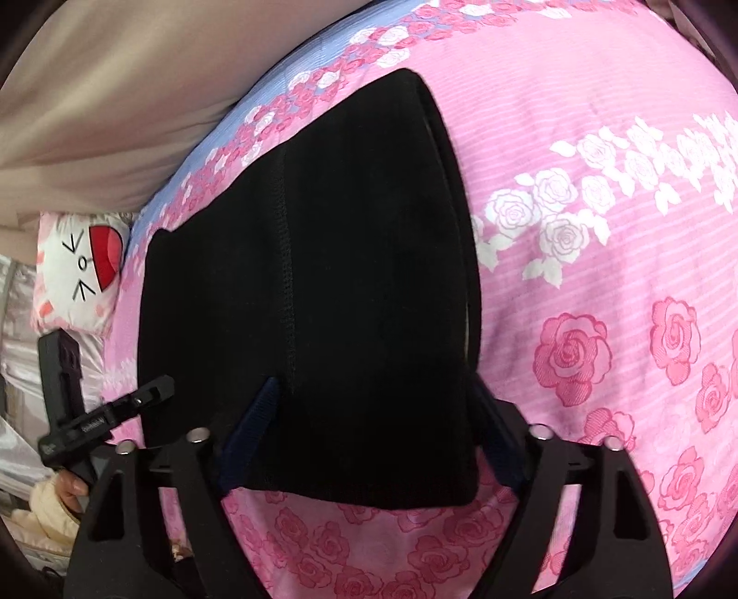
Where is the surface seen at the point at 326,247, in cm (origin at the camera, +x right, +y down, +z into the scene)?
(-2.1, -2.7, 14.2)

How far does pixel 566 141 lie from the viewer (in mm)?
109

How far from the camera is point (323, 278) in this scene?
13.9 centimetres

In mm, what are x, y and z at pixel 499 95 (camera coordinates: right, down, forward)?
(86, -135, 136)

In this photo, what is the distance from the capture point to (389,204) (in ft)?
0.417

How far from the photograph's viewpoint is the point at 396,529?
4.29 inches

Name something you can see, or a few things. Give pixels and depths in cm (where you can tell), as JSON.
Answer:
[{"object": "white cartoon pillow", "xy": [78, 271]}, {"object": "pants", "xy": [360, 285], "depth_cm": 13.0}]

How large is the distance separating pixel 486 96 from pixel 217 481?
234 mm

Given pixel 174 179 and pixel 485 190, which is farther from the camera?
pixel 174 179

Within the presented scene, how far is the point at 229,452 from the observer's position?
0.067m

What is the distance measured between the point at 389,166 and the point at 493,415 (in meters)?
0.119

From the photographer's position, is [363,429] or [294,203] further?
[294,203]

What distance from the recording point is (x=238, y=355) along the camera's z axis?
14.9 cm

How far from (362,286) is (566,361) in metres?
0.096

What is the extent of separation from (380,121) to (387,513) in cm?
20.7

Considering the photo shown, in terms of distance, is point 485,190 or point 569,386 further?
point 485,190

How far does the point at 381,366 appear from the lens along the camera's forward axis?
4.62 inches

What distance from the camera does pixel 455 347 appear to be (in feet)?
0.344
